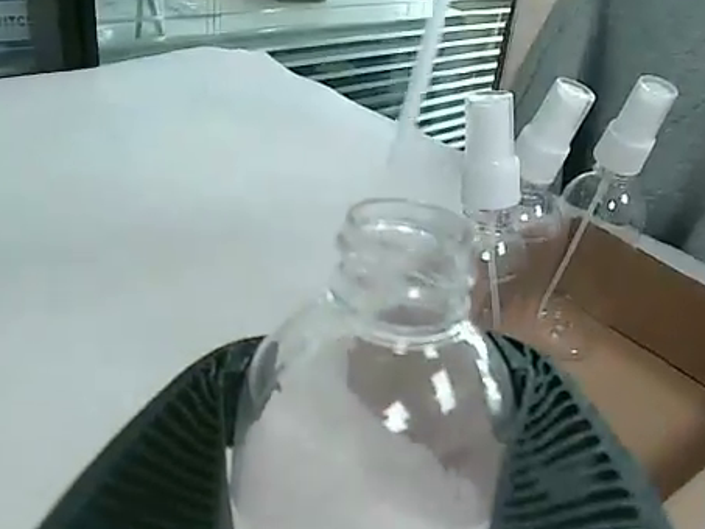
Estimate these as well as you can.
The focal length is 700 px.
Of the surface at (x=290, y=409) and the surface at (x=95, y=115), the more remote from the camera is the surface at (x=95, y=115).
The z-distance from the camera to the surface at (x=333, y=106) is 68.0 centimetres.
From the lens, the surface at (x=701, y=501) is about 23.5 centimetres away.
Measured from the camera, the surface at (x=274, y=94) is 69.0 centimetres away.
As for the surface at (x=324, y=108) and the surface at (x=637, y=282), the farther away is the surface at (x=324, y=108).
